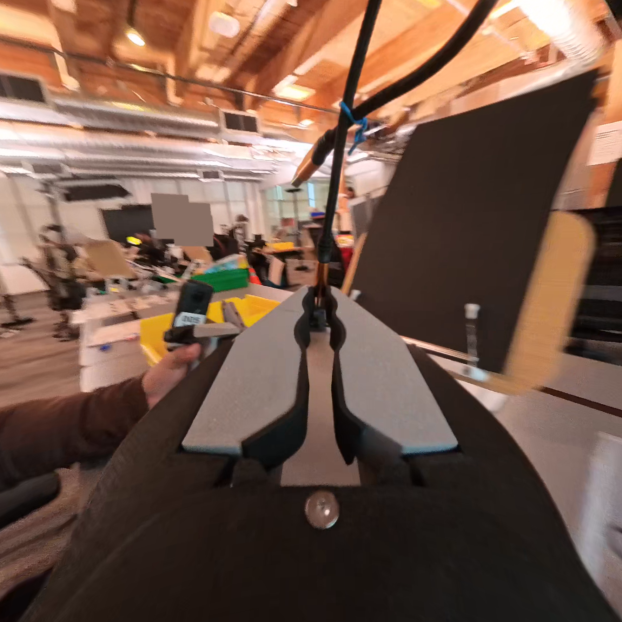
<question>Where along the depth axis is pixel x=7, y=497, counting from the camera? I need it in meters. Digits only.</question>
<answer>0.410</answer>
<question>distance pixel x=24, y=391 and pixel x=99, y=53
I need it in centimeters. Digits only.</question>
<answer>429.0</answer>
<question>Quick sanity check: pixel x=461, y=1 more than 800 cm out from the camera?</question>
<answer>no</answer>
